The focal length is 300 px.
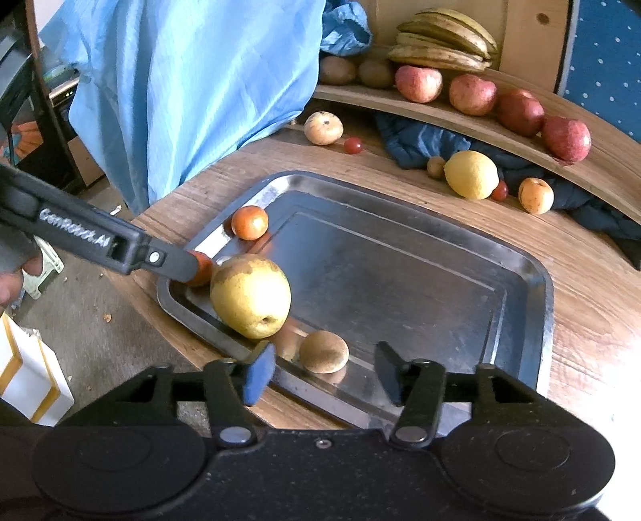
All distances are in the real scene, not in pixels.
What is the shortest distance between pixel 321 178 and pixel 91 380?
1.186 meters

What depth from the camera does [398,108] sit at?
336mm

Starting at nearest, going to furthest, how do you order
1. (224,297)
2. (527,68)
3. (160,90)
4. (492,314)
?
1. (224,297)
2. (492,314)
3. (160,90)
4. (527,68)

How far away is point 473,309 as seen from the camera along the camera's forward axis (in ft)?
0.703

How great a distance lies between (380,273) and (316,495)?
20.8cm

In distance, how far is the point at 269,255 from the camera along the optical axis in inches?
10.06

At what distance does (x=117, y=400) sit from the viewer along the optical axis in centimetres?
6.0

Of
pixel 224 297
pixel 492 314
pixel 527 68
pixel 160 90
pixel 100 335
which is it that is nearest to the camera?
pixel 224 297

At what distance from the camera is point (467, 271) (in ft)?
0.784

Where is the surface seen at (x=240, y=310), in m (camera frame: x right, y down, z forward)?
(-0.048, 0.020, 0.169)

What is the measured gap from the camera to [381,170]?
34.6 cm

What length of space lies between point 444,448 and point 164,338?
8.32 inches

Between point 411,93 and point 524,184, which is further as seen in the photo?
point 411,93

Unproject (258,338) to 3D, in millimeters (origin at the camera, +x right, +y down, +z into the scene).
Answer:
(-41, 39, 185)

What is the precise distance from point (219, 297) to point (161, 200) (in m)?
0.221

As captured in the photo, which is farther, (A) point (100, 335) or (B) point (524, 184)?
(A) point (100, 335)

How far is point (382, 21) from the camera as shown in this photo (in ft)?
1.129

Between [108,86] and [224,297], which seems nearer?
[224,297]

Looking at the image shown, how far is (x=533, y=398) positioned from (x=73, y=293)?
170.8cm

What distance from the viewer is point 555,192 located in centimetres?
28.4

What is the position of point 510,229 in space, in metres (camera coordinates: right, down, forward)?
(0.202, -0.050, 0.277)

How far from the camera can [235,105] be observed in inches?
13.46

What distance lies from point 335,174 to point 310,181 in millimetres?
48
